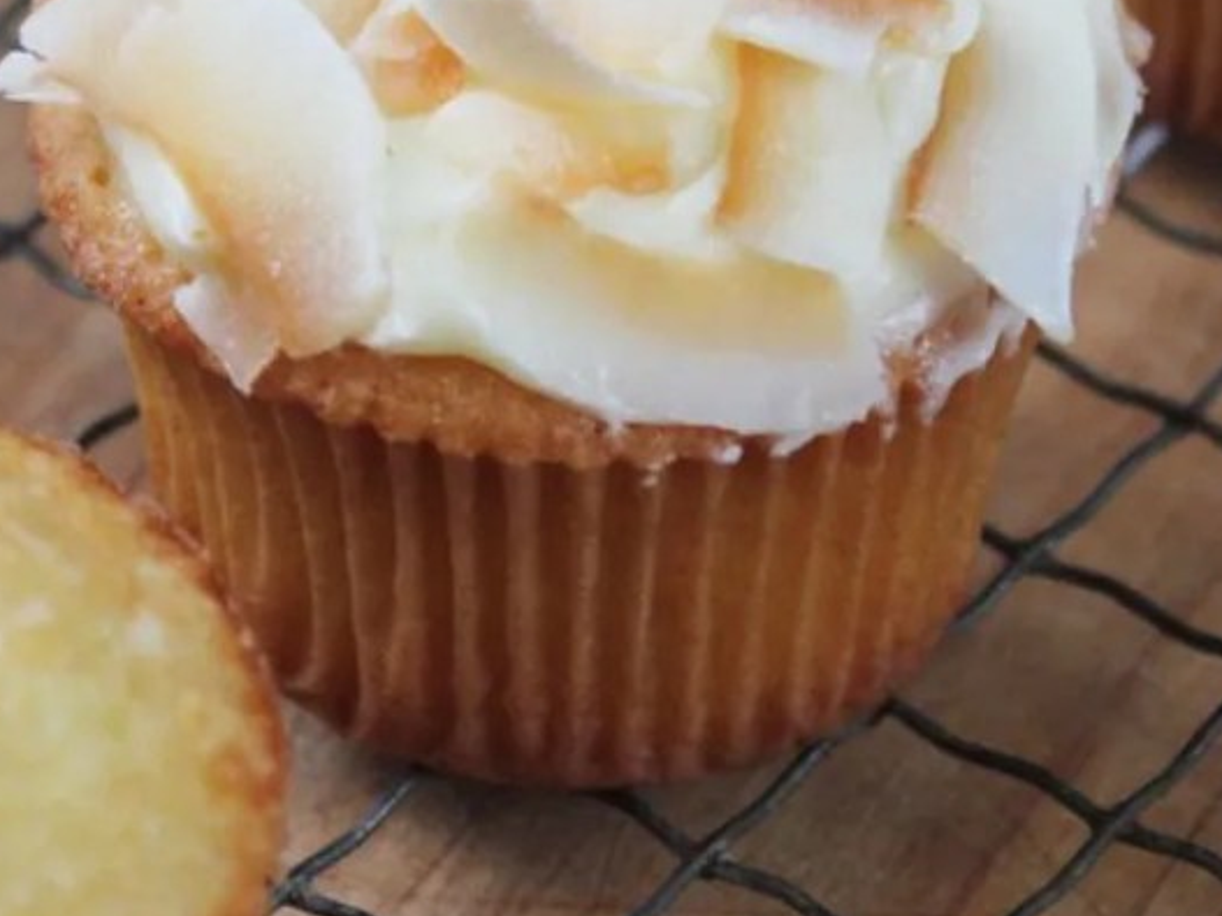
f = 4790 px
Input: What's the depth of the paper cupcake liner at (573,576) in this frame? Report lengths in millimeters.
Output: about 313 millimeters
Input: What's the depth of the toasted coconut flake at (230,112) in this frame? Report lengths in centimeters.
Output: about 30.1 centimeters
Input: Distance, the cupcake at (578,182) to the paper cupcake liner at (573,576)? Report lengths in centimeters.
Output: about 3.0 centimeters
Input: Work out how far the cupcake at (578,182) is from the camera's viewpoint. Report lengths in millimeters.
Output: about 297 millimeters
